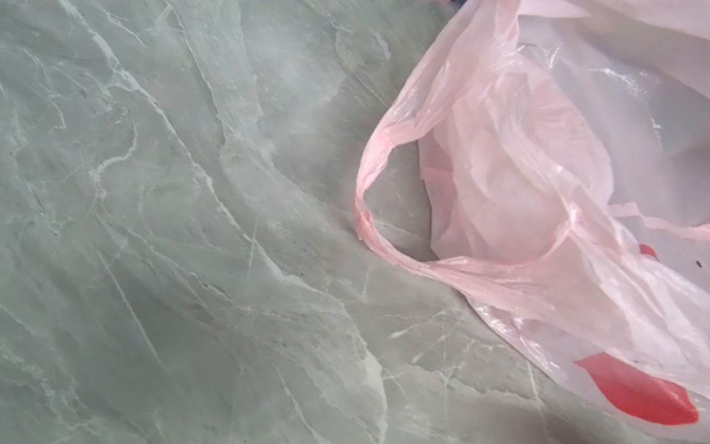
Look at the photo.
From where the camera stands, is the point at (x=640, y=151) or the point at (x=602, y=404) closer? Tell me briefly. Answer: It looks like the point at (x=602, y=404) is nearer.
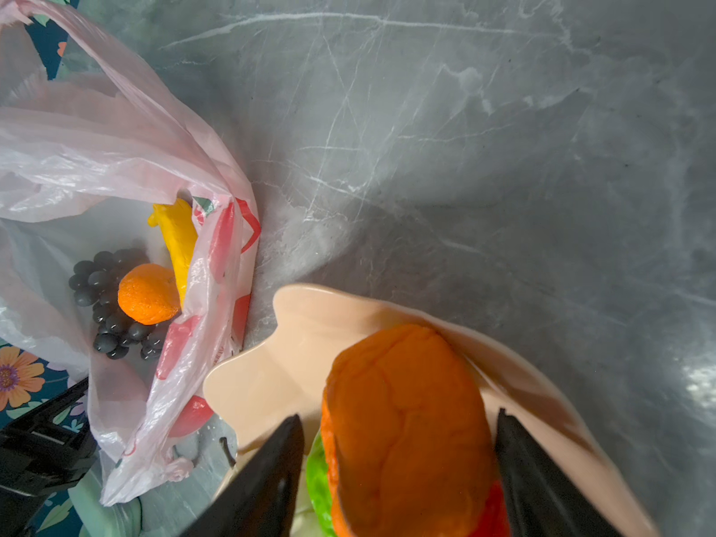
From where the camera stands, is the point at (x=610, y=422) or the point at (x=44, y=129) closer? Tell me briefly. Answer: It looks like the point at (x=610, y=422) is nearer.
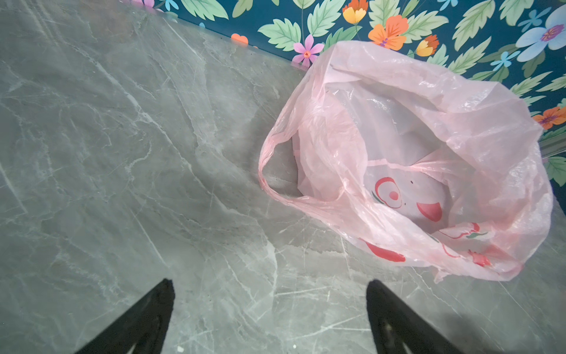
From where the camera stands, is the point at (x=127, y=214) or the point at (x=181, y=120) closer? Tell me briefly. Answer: It looks like the point at (x=127, y=214) is nearer.
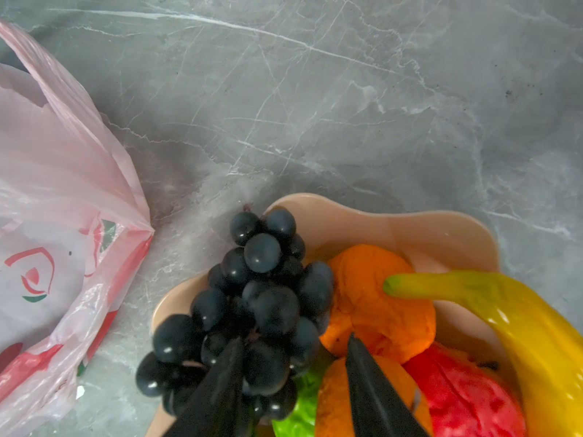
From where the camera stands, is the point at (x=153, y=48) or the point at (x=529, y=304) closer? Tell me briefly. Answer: It looks like the point at (x=529, y=304) is nearer.
